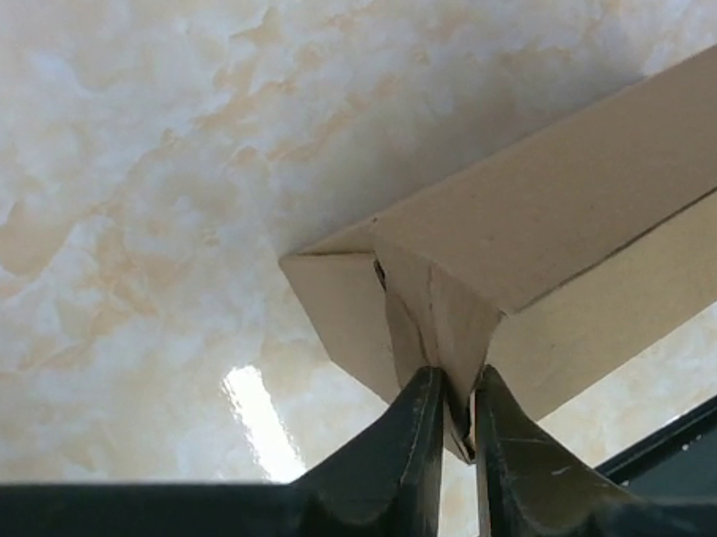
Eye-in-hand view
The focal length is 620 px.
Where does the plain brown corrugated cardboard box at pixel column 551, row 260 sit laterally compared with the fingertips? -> right by 0.018 m
